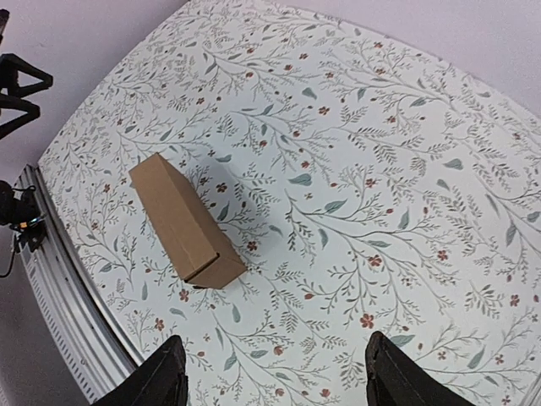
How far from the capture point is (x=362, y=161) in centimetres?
39.1

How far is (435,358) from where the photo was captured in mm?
276

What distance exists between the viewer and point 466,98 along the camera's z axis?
0.383m

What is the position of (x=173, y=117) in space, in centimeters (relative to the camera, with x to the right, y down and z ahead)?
(-18.9, -16.0, 51.8)

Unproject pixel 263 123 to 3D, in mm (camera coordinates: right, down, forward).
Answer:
(-14, -127, 458)

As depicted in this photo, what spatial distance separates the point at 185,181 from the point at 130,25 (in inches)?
24.16

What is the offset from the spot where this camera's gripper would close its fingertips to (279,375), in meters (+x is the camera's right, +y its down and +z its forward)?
(0.008, 0.166, 0.223)

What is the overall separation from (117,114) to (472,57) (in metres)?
0.729

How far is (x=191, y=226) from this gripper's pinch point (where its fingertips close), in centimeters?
24.0

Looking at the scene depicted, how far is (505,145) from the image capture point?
1.111 ft

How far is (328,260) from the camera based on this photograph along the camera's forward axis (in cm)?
35.5

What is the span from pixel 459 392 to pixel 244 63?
25.42 inches

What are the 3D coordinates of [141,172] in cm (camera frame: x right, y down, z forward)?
(-17.5, -3.8, 36.0)

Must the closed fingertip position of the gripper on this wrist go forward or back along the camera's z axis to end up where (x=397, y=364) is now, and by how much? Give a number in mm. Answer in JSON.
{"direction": "back", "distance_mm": 25}

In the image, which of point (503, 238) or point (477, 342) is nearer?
point (477, 342)

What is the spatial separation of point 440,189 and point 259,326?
0.302m

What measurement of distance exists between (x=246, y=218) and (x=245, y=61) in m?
0.326

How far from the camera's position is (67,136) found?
61.7cm

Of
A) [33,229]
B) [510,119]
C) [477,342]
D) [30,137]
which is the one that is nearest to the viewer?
[477,342]

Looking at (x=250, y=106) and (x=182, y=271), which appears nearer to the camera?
(x=182, y=271)

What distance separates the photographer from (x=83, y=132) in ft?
1.967

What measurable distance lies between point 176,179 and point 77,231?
300mm

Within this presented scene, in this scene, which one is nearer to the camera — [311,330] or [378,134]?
[311,330]

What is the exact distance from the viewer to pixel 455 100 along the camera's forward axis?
0.387 m

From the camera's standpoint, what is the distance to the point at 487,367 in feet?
0.818

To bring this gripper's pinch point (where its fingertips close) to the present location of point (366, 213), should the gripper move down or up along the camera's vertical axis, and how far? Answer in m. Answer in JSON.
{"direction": "up", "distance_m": 0.037}

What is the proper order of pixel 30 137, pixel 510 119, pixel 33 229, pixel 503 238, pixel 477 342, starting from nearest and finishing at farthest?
1. pixel 477 342
2. pixel 503 238
3. pixel 510 119
4. pixel 33 229
5. pixel 30 137
